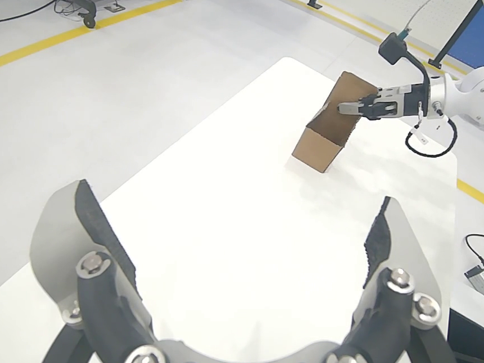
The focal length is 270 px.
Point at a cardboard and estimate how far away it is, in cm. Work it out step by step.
Location: (321, 144)
Edge pixels: (307, 164), (360, 78)
Apparent span = sqrt((360 - 307)^2 + (164 - 78)^2) = 101 px
Physical span: about 19.5 cm
Distance = focal length * physical span / apparent span = 270 * 19.5 / 101 = 52.1 cm
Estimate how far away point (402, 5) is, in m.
2.50
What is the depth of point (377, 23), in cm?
272.9
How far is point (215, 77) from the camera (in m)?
1.73
